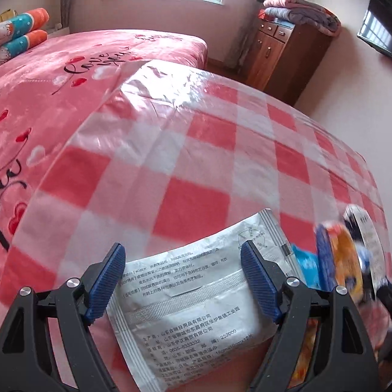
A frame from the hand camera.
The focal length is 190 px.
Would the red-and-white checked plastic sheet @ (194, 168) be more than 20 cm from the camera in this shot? no
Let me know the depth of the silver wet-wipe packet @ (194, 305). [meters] about 0.106 m
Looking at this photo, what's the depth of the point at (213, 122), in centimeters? about 21.7 cm
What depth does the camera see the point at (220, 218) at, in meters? about 0.155 m
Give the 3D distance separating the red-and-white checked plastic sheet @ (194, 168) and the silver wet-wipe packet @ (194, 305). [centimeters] about 11.8 cm
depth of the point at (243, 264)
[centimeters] about 11.7 cm
